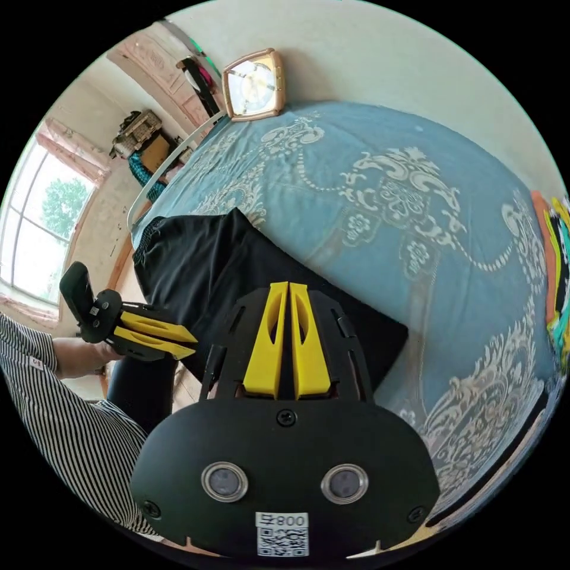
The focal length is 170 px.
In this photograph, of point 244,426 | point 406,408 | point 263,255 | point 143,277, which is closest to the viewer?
point 244,426

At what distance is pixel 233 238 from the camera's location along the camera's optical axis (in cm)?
36.0

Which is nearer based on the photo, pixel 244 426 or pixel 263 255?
pixel 244 426

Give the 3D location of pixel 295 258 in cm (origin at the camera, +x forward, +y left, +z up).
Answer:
(32.3, -1.4, 6.1)

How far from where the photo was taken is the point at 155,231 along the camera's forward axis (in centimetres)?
47.3

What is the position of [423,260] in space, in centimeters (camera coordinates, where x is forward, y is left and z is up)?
(23.5, -24.0, 5.1)

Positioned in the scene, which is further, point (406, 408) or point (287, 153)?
point (287, 153)

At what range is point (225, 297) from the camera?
33.8cm

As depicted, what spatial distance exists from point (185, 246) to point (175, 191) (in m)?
0.478

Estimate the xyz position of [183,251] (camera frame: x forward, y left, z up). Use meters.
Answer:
(0.437, 0.316, 0.115)

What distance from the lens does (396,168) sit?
0.288 metres

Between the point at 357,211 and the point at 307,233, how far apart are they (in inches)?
4.47

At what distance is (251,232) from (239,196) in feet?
0.606

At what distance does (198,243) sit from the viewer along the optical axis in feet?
1.373

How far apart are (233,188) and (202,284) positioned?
0.319 m

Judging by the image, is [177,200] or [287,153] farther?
[177,200]

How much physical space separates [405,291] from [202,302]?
41.6 centimetres

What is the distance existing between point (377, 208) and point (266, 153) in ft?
1.416

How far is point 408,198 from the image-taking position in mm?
267

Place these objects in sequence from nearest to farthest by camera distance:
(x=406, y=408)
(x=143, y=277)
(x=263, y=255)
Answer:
(x=406, y=408)
(x=263, y=255)
(x=143, y=277)

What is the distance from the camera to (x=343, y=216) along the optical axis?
0.309m

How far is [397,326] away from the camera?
0.696 ft

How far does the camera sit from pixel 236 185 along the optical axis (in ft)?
1.498
